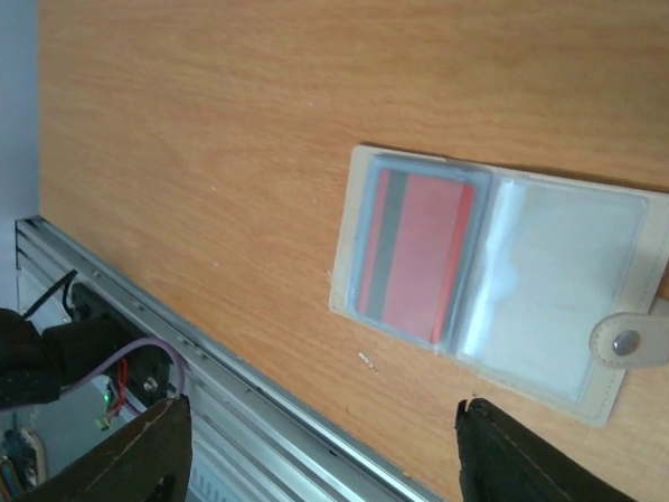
### How far must the end effector move forward until its tips are level with the thin credit card near (420,215)? Use a full sentence.
The remaining forward travel before the fingers are even with the thin credit card near (420,215) is 14.7 cm.

### Tell me if the tool tip is pointed at the thin credit card near (420,215) with no more than 2.8 cm of miss. Yes or no?
no

